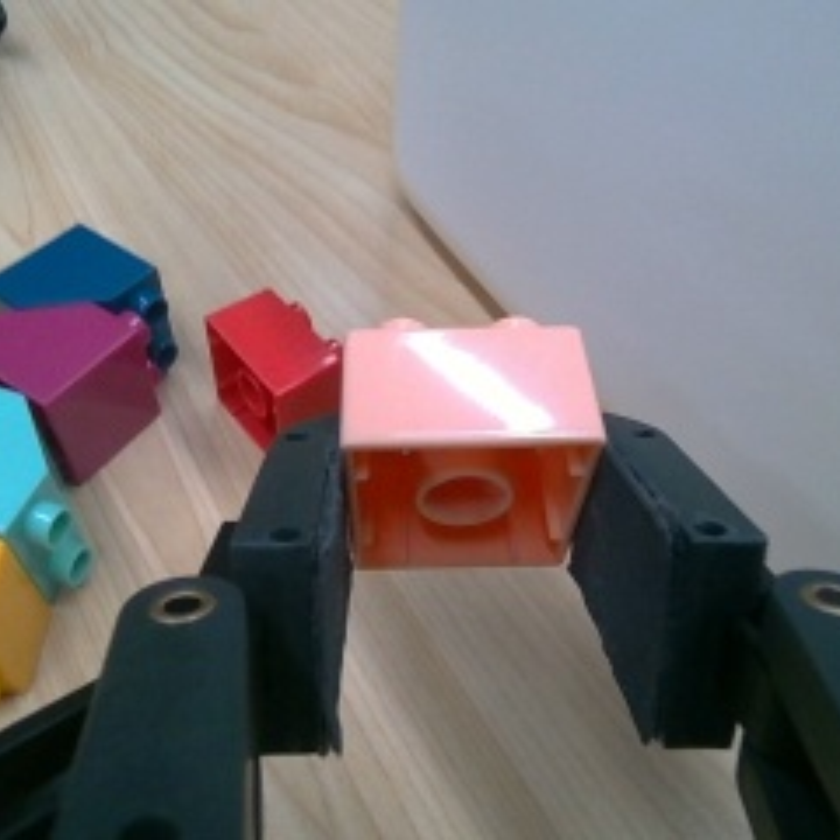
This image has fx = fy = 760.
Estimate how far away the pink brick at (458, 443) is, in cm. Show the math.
Real size ≈ 3.0 cm
Endpoints: (344, 446), (603, 441)
Size in pixels = √((603 - 344)² + (446 - 441)²) = 259 px
Distance = focal length · real size / size in pixels = 760 · 3.0 / 259 = 8.8 cm
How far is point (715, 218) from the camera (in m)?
0.139
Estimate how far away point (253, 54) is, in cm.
32.4
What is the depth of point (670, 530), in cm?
7.2
